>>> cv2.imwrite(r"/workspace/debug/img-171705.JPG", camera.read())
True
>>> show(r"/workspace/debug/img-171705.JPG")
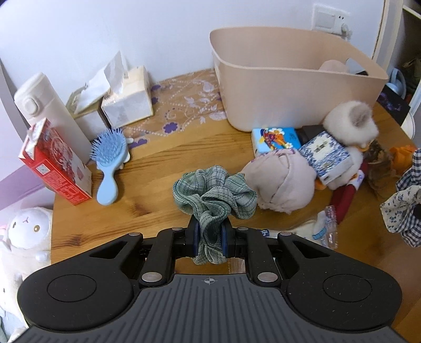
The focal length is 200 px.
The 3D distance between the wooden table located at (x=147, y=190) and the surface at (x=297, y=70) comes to 24.4 cm.
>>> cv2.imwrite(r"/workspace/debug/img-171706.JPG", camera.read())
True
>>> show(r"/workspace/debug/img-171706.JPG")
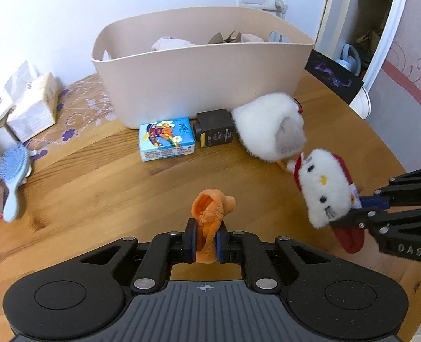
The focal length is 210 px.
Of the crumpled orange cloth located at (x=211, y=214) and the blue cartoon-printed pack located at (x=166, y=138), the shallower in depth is the crumpled orange cloth.
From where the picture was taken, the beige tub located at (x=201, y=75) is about 20.9 cm away.
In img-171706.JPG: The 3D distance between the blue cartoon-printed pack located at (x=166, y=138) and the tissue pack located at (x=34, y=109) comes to 24.4 cm.
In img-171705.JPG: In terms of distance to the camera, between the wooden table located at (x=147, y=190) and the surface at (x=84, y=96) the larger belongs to the surface at (x=84, y=96).
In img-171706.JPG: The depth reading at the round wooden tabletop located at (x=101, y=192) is 22.0 cm.
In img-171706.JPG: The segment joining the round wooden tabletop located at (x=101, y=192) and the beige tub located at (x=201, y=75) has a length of 17.5 cm.
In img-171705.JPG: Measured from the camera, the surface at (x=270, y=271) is 6.3 cm away.
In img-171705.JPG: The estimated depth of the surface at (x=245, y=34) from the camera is 31.1 cm.
